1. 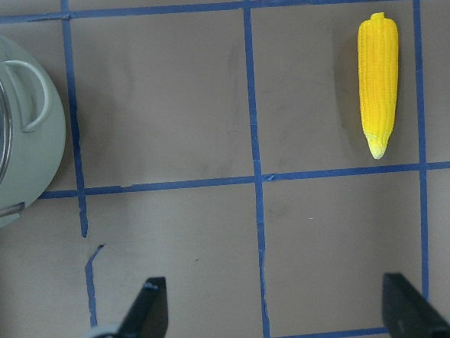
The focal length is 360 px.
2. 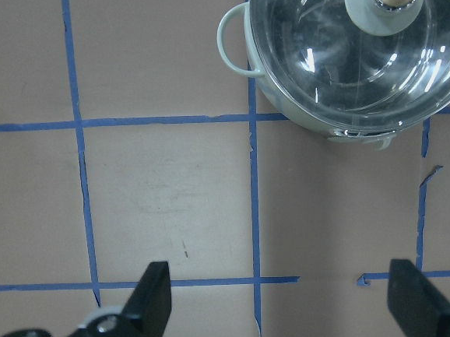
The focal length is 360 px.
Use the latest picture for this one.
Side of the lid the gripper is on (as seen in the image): left
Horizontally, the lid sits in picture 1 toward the left.
